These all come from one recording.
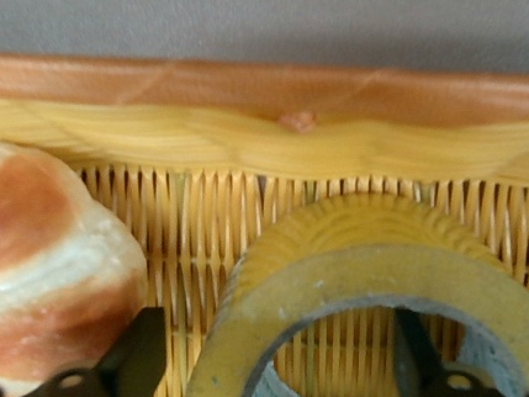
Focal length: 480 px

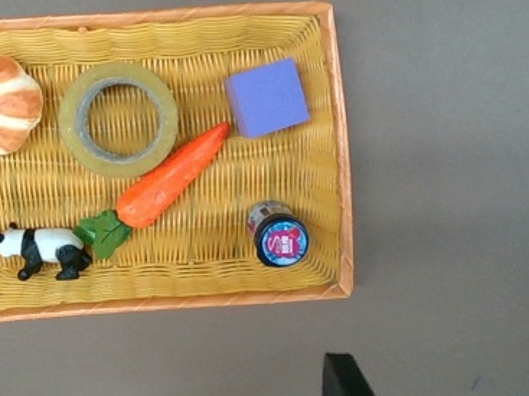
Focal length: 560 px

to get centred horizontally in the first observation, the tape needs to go left.
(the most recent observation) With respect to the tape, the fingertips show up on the right side of the frame.
